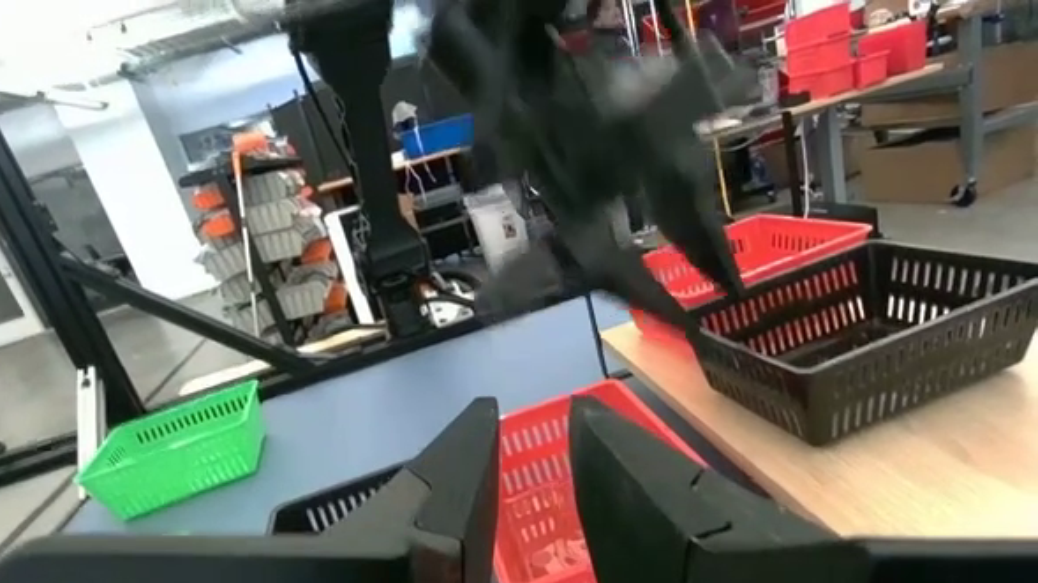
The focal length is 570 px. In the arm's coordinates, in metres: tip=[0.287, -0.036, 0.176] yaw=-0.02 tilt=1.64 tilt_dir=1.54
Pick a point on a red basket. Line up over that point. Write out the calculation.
Red basket: pixel (538, 476)
Where the gripper would land: below the image
Error right in the image ≈ -0.017 m
Error up in the image ≈ 0.232 m
Image right, in the arm's axes = (cos(yaw), sin(yaw)) = (cos(-0.02), sin(-0.02)) = (1.000, -0.020)
Image up, in the arm's axes = (-sin(yaw), cos(yaw)) = (0.020, 1.000)
Move = error right · image right + error up · image up = -0.017 · (1.000, -0.020) + 0.232 · (0.020, 1.000) = (-0.012, 0.232) m
Goal = tip + move = (0.287, -0.036) + (-0.012, 0.232) = (0.275, 0.196) m
Length of the move = √((-0.012)² + 0.232²) = 0.232 m
Lined up already (within 0.02 m)? 0.232 ≥ 0.02, so no
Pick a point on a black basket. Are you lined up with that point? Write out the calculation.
Black basket: pixel (836, 372)
Where the gripper would land: below the image
Error right in the image ≈ 0.133 m
Error up in the image ≈ 0.143 m
Image right, in the arm's axes = (cos(yaw), sin(yaw)) = (cos(-0.02), sin(-0.02)) = (1.000, -0.020)
Image up, in the arm's axes = (-sin(yaw), cos(yaw)) = (0.020, 1.000)
Move = error right · image right + error up · image up = 0.133 · (1.000, -0.020) + 0.143 · (0.020, 1.000) = (0.136, 0.140) m
Goal = tip + move = (0.287, -0.036) + (0.136, 0.140) = (0.423, 0.104) m
Length of the move = √(0.136² + 0.140²) = 0.195 m
Lined up (within 0.02 m)? 0.195 ≥ 0.02, so no
